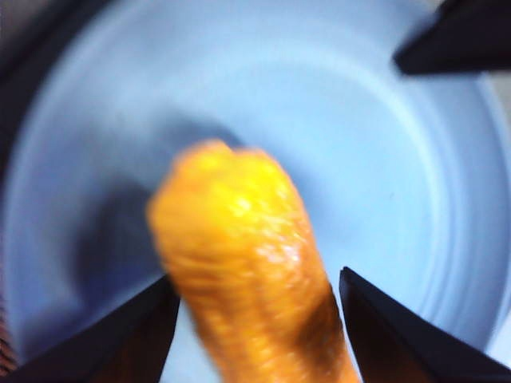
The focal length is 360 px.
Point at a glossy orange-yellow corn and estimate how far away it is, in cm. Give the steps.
Pixel: (239, 255)
Endpoints: (180, 296), (317, 251)
Span in the image = √((317 - 180)² + (296 - 251)²) = 144 px
Actual span ≈ 4.4 cm
Distance from the camera = focal length · actual span / span in the image = 360 · 4.4 / 144 = 11.0 cm
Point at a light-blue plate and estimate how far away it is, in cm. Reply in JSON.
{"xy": [399, 175], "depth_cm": 19.8}
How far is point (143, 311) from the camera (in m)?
0.093
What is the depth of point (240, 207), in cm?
10.1
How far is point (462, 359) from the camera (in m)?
0.071
